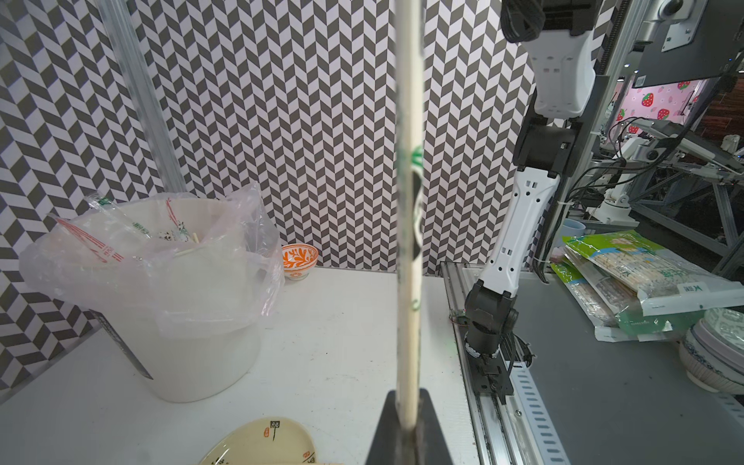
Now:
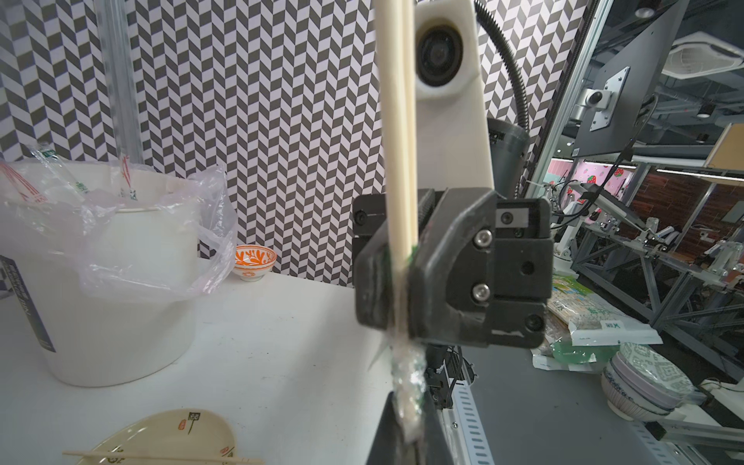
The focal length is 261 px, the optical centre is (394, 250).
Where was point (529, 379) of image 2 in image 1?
[594, 355]
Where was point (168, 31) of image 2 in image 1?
[176, 38]
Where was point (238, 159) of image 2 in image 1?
[266, 160]
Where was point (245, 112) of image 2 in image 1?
[264, 109]
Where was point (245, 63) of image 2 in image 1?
[255, 56]
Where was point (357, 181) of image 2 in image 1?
[386, 163]
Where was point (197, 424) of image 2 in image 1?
[279, 431]
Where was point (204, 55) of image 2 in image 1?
[215, 56]
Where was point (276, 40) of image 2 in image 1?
[281, 21]
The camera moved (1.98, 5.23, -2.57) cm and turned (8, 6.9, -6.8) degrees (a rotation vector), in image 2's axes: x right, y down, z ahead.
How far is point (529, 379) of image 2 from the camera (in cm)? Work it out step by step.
In image 1: (594, 355)
Lens distortion: small, but non-square pixels can throw off triangulation
Estimated depth ≈ 55.1 cm
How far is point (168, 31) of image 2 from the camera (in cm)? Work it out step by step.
In image 1: (176, 38)
Lens distortion: small, but non-square pixels can throw off triangulation
Estimated depth ≈ 54.3 cm
